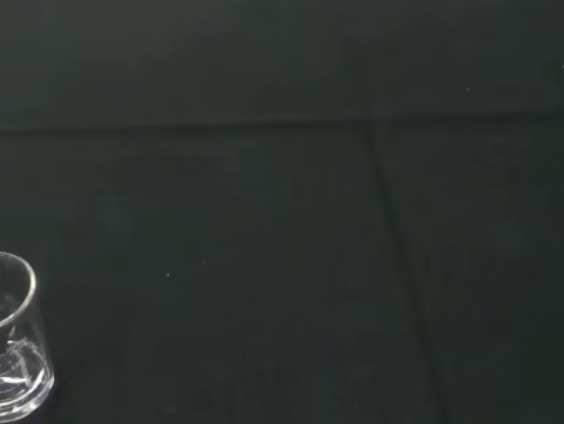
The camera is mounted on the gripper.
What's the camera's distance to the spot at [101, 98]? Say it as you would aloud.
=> Eighty-three centimetres.
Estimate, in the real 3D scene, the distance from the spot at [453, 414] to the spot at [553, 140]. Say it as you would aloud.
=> Thirty-two centimetres.
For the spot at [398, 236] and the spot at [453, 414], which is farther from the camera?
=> The spot at [398, 236].
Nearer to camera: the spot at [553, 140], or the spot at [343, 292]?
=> The spot at [343, 292].
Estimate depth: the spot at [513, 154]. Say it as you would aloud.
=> Seventy-nine centimetres.
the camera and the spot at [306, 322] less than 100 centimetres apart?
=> Yes.
